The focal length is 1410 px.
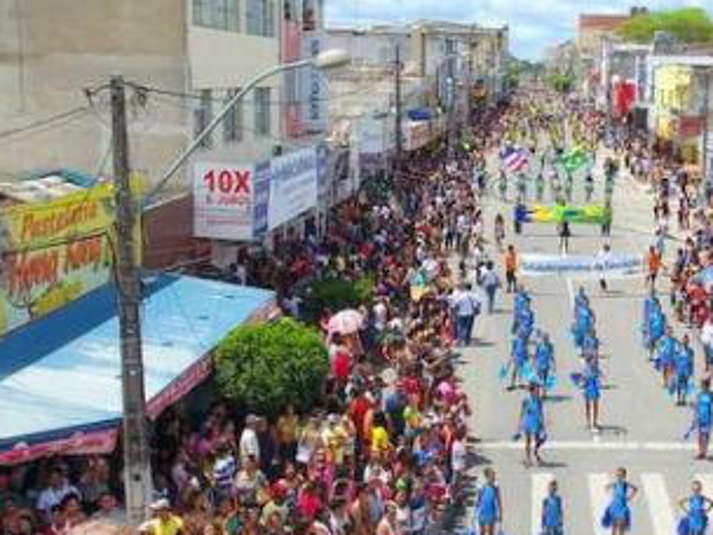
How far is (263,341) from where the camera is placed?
21.6m

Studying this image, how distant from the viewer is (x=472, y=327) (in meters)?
31.6

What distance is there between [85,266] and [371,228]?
18596mm

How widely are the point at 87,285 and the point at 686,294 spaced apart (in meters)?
15.3

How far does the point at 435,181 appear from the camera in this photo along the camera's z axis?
5990cm

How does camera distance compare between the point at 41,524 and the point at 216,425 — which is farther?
the point at 216,425

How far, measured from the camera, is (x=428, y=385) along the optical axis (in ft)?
75.7

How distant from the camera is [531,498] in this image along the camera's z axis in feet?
64.7

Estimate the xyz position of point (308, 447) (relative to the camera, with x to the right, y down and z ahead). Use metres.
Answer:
(-0.65, 2.46, 19.37)

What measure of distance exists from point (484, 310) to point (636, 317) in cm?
376

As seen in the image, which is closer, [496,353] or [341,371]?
[341,371]

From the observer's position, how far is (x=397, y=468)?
17842 millimetres

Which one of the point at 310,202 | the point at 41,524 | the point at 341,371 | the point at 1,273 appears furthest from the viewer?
the point at 310,202

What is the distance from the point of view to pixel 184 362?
20533 mm

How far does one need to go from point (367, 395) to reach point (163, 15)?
11.8 m

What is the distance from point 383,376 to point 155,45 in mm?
10917

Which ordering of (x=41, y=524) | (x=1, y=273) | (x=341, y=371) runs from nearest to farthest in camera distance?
(x=41, y=524) → (x=1, y=273) → (x=341, y=371)

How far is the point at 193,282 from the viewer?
26.4 metres

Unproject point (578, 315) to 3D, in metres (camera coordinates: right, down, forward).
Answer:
(4.41, 0.95, 27.84)

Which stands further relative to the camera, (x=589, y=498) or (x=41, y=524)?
(x=589, y=498)

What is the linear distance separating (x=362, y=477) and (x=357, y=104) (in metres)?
52.0

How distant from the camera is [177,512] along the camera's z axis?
18008mm

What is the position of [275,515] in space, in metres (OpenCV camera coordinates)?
(-0.89, 2.74, 15.64)
